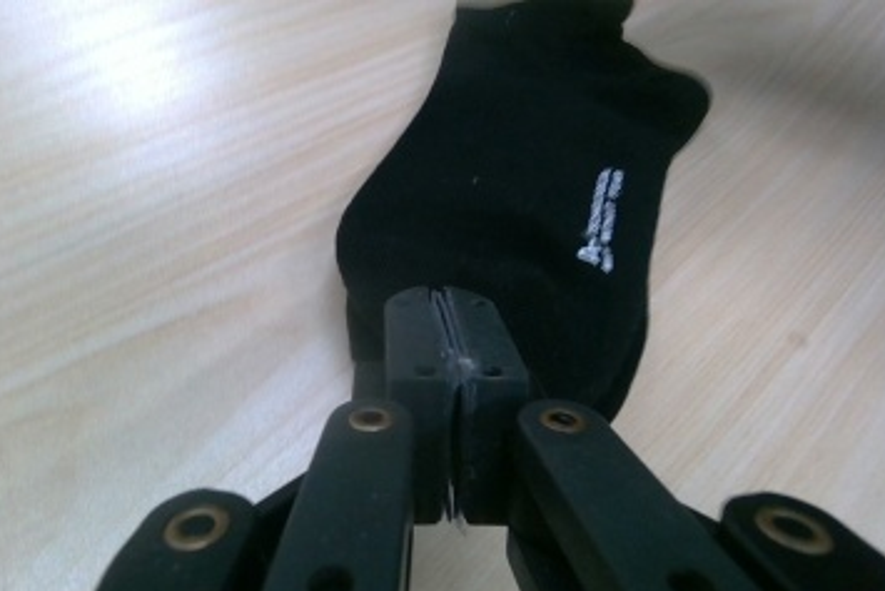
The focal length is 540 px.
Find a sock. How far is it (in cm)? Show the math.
Pixel: (502, 208)
Endpoints: (389, 153), (654, 223)
Size in the image = √((654 − 389)² + (223 − 153)²) = 274 px
Physical size ≈ 8.9 cm
Depth = focal length × physical size / size in the image = 540 × 8.9 / 274 = 17.5 cm
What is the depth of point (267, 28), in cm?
19.9
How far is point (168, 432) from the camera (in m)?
0.12
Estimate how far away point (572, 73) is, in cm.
20.6
